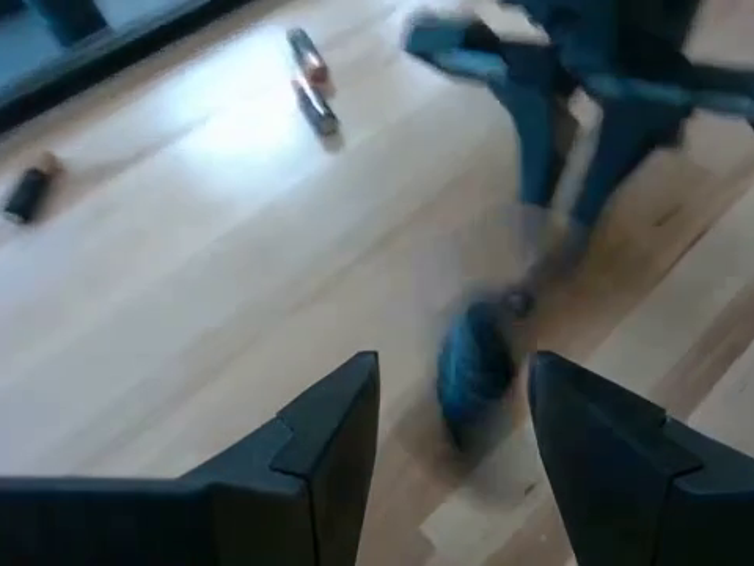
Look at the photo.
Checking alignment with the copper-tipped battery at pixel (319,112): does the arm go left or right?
left

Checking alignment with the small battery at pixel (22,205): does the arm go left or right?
left

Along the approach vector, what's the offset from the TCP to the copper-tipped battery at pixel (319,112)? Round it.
about 0.22 meters

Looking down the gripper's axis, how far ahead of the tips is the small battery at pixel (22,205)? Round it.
about 0.19 meters

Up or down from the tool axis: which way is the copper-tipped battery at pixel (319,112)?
up

